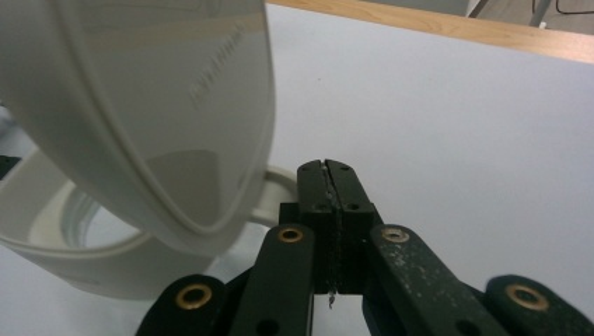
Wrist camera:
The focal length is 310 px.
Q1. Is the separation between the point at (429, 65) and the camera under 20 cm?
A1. Nope.

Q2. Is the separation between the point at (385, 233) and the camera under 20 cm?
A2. Yep.

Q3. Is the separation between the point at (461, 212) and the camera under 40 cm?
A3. Yep.

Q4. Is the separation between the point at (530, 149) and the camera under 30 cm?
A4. Yep.

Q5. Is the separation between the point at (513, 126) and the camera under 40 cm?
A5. Yep.

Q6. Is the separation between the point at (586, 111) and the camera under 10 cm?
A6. Nope.

